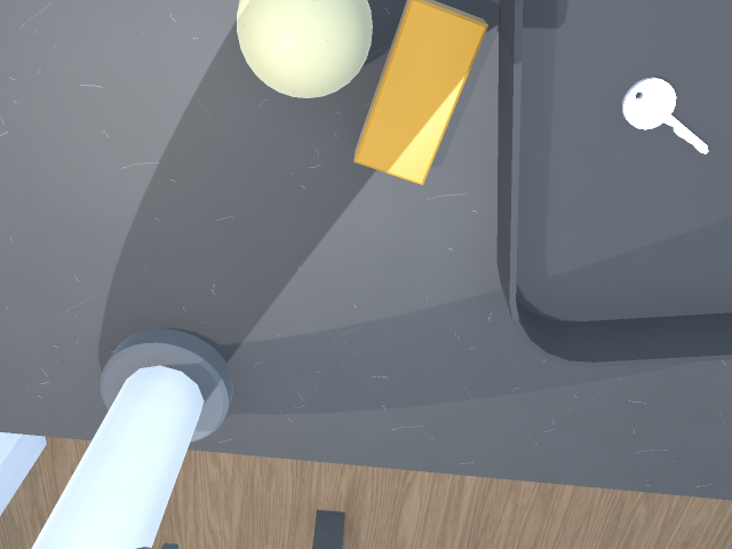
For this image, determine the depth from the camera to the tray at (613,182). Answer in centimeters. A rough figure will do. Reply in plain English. Around 39 centimetres.
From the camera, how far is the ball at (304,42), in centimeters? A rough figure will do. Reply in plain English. Looks like 29 centimetres.
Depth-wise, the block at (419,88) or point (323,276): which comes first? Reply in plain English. The closer one is the block at (419,88).
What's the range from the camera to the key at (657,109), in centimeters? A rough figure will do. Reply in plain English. Maybe 36 centimetres.
